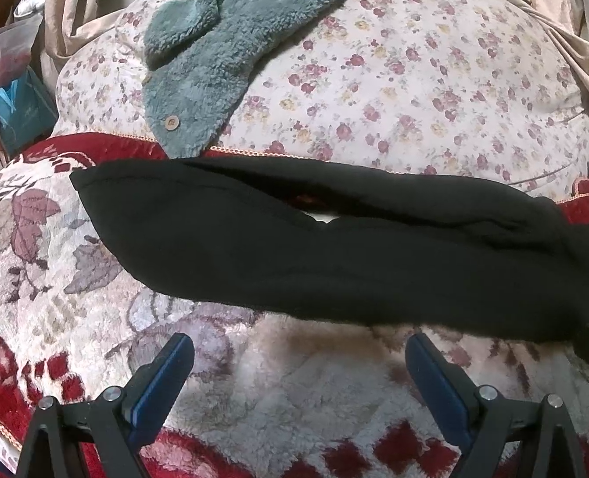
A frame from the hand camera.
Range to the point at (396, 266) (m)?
Estimated at 0.223 m.
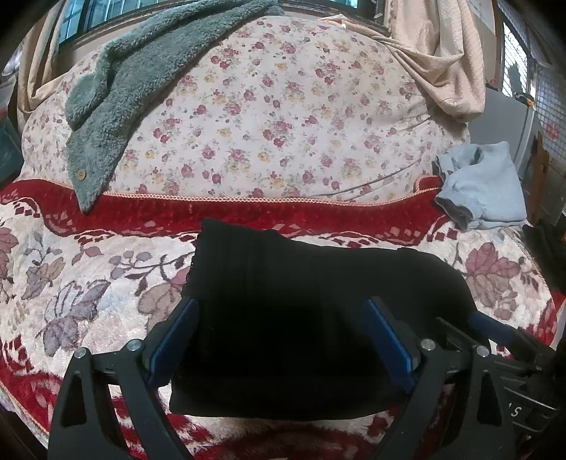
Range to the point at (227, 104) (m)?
Estimated at 0.403 m.
